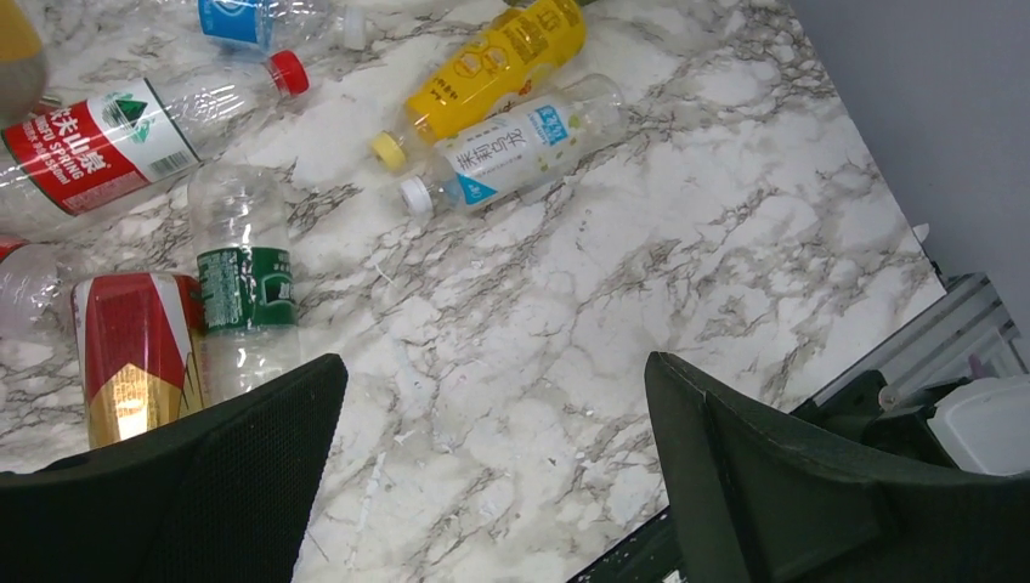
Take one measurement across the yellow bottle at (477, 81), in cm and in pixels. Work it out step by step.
True size ≈ 5.7 cm
Edge pixels: (455, 55), (501, 109)
Size in the image = √((501 − 455)² + (109 − 55)²) = 71 px
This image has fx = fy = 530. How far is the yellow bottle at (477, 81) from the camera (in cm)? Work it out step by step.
Depth = focal length × true size / size in the image = 530 × 5.7 / 71 = 42.5 cm
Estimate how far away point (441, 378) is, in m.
0.442
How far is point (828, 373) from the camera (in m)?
0.553
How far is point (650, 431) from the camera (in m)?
0.486
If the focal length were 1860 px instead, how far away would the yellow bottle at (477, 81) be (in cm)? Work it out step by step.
Depth = focal length × true size / size in the image = 1860 × 5.7 / 71 = 149.3 cm
